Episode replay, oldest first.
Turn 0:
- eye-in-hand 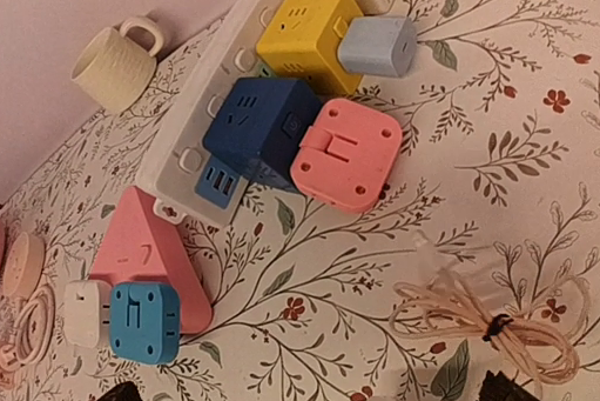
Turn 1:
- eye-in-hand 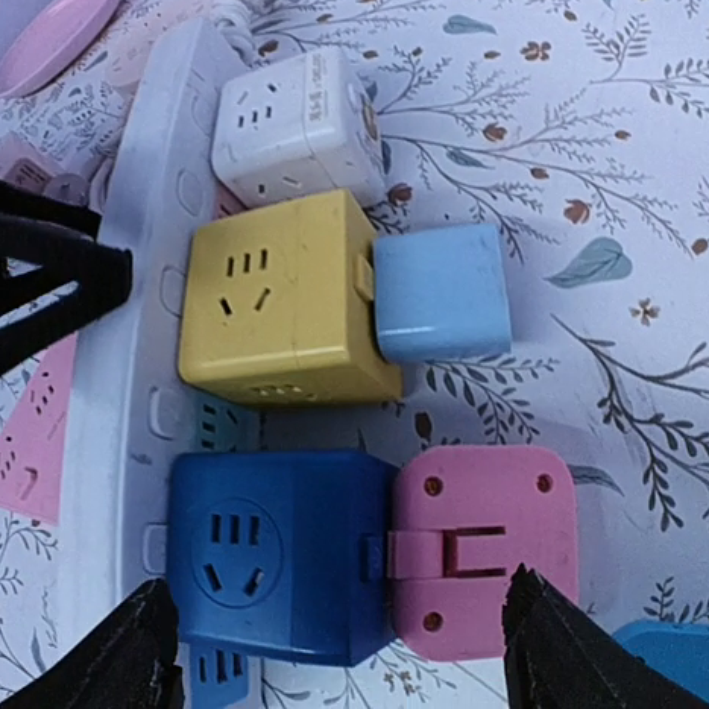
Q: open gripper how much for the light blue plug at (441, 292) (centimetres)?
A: 4.1cm
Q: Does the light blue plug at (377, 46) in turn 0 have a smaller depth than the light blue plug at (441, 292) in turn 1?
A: No
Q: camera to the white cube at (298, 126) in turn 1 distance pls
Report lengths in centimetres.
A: 17.9cm
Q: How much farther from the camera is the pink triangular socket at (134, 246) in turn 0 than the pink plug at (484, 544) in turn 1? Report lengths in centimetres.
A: 16.2cm
